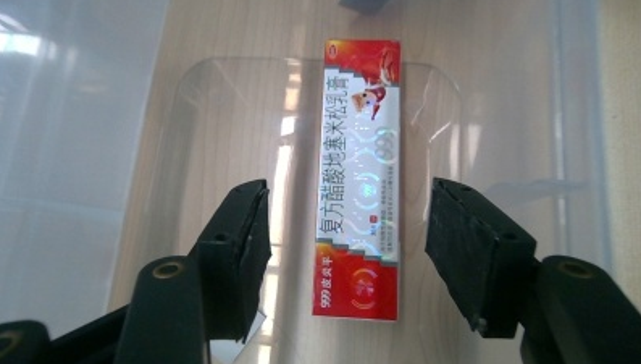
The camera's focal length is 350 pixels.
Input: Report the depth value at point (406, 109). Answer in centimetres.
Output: 20.7 cm
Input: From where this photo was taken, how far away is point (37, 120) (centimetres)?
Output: 22.8 cm
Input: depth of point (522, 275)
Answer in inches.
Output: 2.8 in
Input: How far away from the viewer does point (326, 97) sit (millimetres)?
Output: 184 mm
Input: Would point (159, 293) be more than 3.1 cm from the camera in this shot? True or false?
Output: True
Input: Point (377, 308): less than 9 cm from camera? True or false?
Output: False
